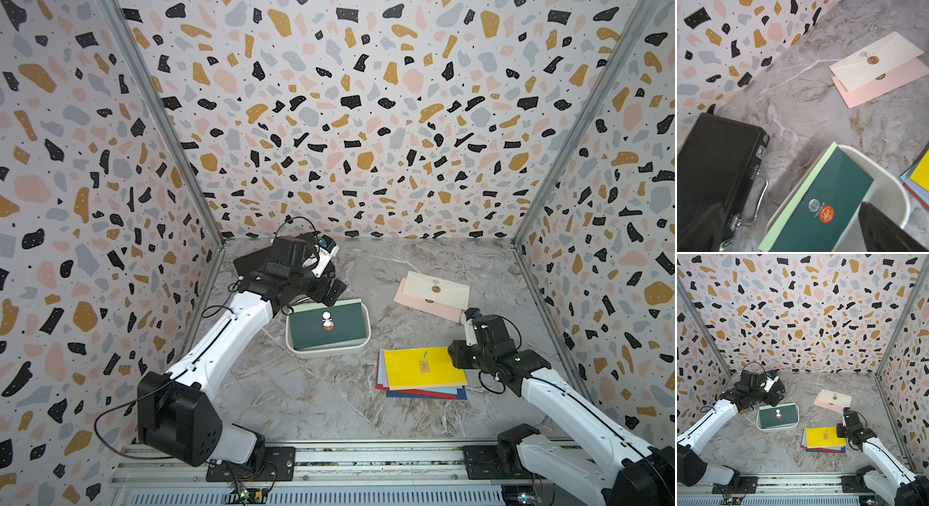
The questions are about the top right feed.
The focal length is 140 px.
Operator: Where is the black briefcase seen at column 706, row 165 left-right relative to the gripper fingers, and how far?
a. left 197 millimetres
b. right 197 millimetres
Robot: a
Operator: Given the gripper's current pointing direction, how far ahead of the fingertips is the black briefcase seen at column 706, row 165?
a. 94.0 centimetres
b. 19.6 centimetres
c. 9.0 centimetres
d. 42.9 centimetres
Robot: b
